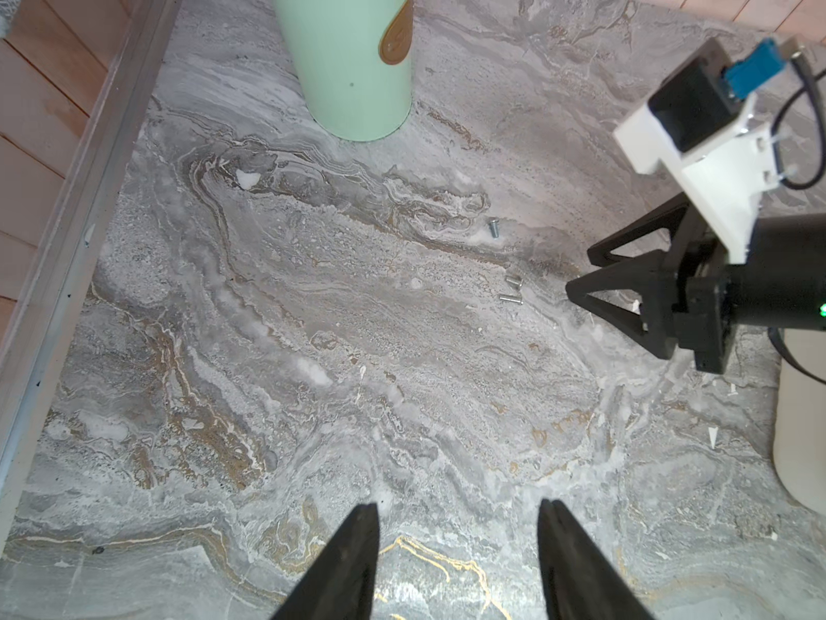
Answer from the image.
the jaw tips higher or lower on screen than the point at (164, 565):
Higher.
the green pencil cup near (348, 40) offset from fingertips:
Left 8 cm, then up 14 cm, then forward 24 cm.
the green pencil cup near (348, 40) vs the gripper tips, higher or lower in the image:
Higher.
